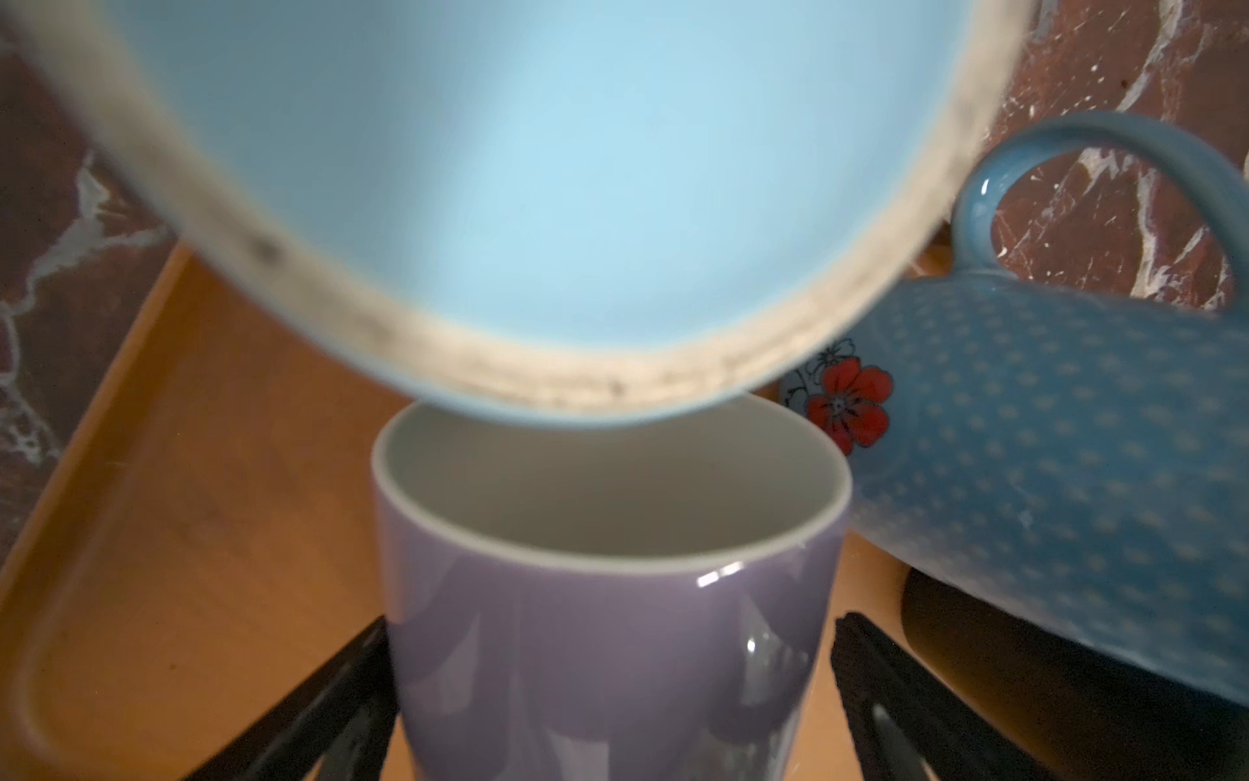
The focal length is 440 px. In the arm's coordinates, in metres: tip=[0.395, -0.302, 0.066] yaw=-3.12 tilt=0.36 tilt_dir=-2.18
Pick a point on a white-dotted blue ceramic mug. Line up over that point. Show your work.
White-dotted blue ceramic mug: pixel (1034, 416)
Where the gripper would land: (583, 525)
Gap right in the image ≈ 0.079 m
Gap up in the image ≈ 0.046 m
Image right, in the arm's axes = (cos(yaw), sin(yaw)) = (cos(-3.12), sin(-3.12)) = (-1.000, -0.022)
Image up, in the arm's axes = (-sin(yaw), cos(yaw)) = (0.022, -1.000)
Move = gap right · image right + gap up · image up = 0.079 · (-1.000, -0.022) + 0.046 · (0.022, -1.000) = (-0.078, -0.048) m
New position = tip + move = (0.395, -0.302) + (-0.078, -0.048) = (0.317, -0.350) m
Distance to move = √((-0.078)² + (-0.048)²) = 0.092 m
Lined up before moving (within 0.02 m)? 0.092 ≥ 0.02, so no
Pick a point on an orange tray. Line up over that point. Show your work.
Orange tray: pixel (188, 576)
Where the gripper would land: (583, 525)
Gap right in the image ≈ -0.108 m
Gap up in the image ≈ -0.001 m
Image right, in the arm's axes = (cos(yaw), sin(yaw)) = (cos(-3.12), sin(-3.12)) = (-1.000, -0.022)
Image up, in the arm's axes = (-sin(yaw), cos(yaw)) = (0.022, -1.000)
Move = gap right · image right + gap up · image up = -0.108 · (-1.000, -0.022) + (-0.001) · (0.022, -1.000) = (0.108, 0.003) m
New position = tip + move = (0.395, -0.302) + (0.108, 0.003) = (0.503, -0.299) m
Distance to move = √(0.108² + 0.003²) = 0.108 m
Lined up before moving (within 0.02 m)? 0.108 ≥ 0.02, so no
